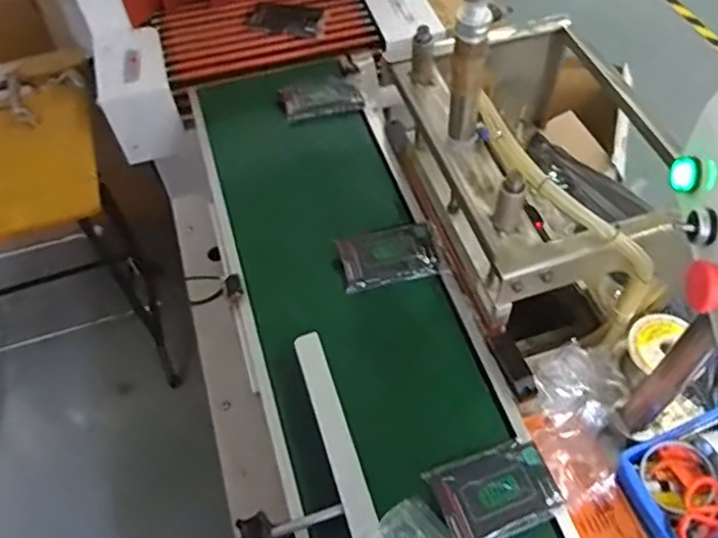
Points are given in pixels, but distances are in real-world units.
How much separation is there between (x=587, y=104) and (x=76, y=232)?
1282mm

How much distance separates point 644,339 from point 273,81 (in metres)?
0.790

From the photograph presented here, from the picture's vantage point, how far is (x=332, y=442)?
2.329 ft

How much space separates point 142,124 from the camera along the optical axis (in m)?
1.150

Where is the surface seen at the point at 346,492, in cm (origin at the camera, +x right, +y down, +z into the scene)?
(-1.3, 24.2, 67.8)

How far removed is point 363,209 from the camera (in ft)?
4.316

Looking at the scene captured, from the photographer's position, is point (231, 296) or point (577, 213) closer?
point (577, 213)

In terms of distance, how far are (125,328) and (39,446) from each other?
337mm

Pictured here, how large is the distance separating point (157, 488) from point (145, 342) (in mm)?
366

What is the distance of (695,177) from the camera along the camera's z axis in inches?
19.49

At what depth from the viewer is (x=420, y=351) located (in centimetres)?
87.1

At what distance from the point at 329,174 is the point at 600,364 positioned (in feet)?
2.207

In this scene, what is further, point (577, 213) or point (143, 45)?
point (143, 45)

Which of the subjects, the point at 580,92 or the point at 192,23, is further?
the point at 580,92

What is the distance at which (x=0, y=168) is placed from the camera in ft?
3.536

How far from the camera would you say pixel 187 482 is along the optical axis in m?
1.557

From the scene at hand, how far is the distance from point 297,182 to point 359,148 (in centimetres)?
14.5

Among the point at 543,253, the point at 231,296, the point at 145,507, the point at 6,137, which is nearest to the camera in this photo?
the point at 543,253

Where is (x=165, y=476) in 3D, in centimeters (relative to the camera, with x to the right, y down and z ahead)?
(-47.4, 51.0, 156.4)

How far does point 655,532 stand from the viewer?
69.7 cm

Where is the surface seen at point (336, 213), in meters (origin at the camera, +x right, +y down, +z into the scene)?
(-0.046, -0.116, 1.307)

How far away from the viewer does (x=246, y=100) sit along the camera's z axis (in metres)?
1.177

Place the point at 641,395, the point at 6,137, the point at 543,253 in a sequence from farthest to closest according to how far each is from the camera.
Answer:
the point at 6,137, the point at 641,395, the point at 543,253
